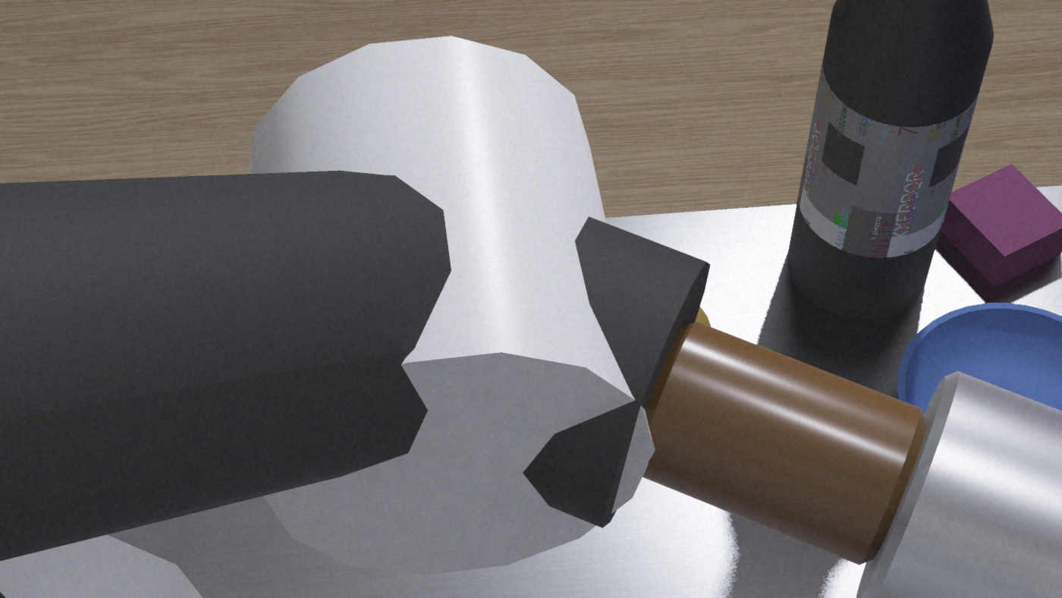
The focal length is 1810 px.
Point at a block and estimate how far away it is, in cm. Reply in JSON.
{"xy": [1003, 225], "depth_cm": 76.8}
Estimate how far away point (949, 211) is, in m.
0.780
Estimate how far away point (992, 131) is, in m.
1.823
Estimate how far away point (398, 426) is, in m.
0.473
